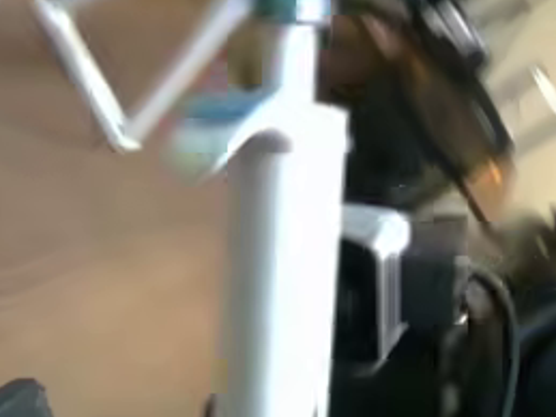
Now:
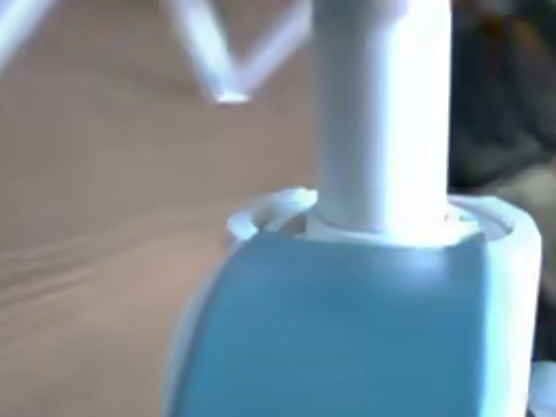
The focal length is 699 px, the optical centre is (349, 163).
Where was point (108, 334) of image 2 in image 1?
[24, 353]
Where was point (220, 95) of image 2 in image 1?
[116, 143]
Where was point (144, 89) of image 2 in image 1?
[43, 140]
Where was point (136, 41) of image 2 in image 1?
[32, 100]
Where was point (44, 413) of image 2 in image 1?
out of view
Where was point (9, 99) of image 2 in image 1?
out of view
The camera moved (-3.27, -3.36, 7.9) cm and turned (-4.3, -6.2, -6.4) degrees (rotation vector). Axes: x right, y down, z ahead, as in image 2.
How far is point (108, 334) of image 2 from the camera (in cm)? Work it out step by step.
In image 1: (24, 353)
Lens distortion: small
Without the rotation = (24, 353) rotated by (4.3, 6.2, 6.4) degrees = (101, 260)
Shift in y = 260 - 334 = -74 px
Pixels from centre = 260 - 163 = 97 px
Depth = (focal length * move down - pixels from centre * move ahead) / shift = (699 * (-3.36) - 97 * 7.9) / (-74) = (-2348.64 - 766.3) / (-74) = -3114.94 / (-74) = 42.1 cm
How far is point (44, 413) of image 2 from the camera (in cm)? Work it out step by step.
In image 1: out of view, so can't triangulate
Depth: about 36.7 cm
